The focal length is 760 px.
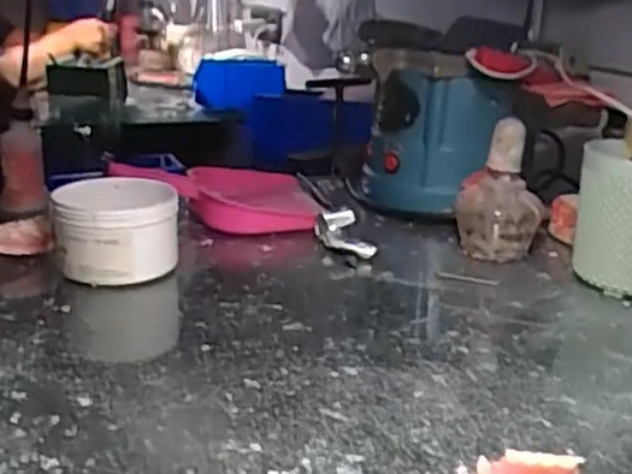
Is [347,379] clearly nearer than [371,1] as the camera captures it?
Yes

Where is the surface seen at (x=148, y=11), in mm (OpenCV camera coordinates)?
(-483, -653, 2207)

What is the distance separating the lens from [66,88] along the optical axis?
54.82 inches

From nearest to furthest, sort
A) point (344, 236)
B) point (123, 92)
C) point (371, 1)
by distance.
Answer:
point (344, 236), point (371, 1), point (123, 92)

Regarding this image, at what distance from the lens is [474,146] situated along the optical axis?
27.93 inches

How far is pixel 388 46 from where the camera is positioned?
729 mm

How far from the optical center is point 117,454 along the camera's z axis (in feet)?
1.232

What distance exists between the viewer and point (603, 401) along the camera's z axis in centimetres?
43.5

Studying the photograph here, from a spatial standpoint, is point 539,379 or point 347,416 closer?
point 347,416

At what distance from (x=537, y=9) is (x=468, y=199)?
276 millimetres

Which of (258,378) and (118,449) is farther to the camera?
(258,378)

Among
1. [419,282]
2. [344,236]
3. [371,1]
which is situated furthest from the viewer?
[371,1]

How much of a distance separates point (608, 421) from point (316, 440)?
165 millimetres

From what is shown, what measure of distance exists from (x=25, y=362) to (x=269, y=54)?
118.3 centimetres

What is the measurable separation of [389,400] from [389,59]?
38.4 centimetres

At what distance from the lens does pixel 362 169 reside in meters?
0.824

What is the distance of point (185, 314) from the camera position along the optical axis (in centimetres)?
52.6

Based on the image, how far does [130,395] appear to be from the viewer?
0.427 metres

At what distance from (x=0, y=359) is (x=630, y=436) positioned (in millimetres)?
367

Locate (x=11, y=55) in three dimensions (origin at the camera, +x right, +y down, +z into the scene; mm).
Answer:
(-595, -354, 1502)

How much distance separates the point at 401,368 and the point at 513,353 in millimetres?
82

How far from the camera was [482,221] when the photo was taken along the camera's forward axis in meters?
0.645

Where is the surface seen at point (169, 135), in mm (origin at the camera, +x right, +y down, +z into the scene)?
(-253, -176, 1316)
